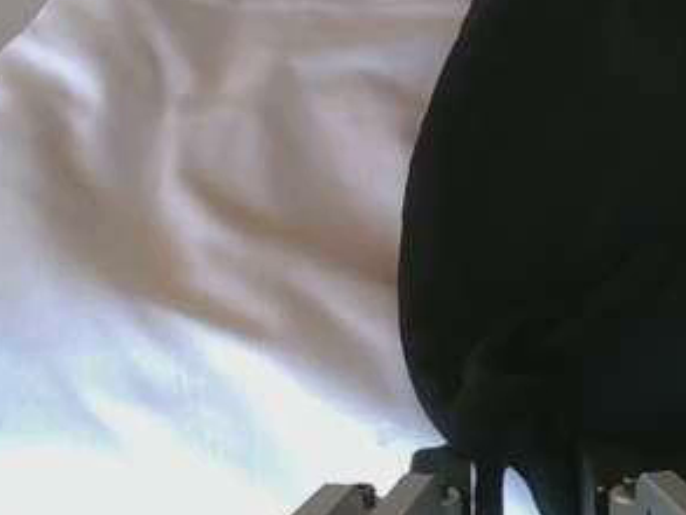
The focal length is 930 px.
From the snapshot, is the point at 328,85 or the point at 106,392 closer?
the point at 106,392

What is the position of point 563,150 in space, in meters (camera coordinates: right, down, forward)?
(0.077, -0.037, 0.315)

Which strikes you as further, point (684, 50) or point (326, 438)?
point (684, 50)

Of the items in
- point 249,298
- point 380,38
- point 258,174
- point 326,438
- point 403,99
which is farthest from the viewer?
point 380,38

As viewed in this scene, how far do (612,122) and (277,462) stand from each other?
0.175 meters

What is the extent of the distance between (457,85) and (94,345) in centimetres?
16.1

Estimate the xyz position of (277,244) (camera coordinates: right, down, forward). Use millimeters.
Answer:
(-20, -4, 294)

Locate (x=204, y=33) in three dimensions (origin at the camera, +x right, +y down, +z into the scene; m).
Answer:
(-0.059, -0.098, 0.415)

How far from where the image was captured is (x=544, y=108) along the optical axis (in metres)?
0.332

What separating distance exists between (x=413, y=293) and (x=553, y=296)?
0.136 ft

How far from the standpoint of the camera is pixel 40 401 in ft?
0.827

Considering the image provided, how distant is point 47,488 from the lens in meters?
0.243

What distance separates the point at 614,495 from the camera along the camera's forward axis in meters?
0.171

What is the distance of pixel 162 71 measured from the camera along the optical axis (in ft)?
1.264

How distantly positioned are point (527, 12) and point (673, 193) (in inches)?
4.58

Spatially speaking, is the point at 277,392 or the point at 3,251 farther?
the point at 3,251

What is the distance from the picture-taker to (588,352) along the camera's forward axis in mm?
251

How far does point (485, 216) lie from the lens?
29.1cm

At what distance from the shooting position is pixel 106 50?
0.398 m

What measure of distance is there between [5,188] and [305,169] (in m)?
0.097

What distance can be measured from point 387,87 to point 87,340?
17.0 cm

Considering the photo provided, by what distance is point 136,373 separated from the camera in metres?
0.255

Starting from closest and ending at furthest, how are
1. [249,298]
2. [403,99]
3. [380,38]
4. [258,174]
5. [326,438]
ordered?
1. [326,438]
2. [249,298]
3. [258,174]
4. [403,99]
5. [380,38]
